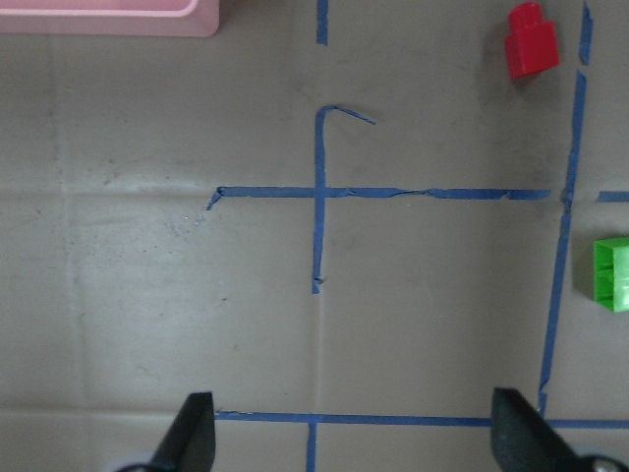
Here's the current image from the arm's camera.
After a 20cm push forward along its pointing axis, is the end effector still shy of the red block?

yes

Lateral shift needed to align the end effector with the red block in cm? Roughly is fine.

right: 17

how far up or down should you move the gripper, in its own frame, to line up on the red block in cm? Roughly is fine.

up: 20

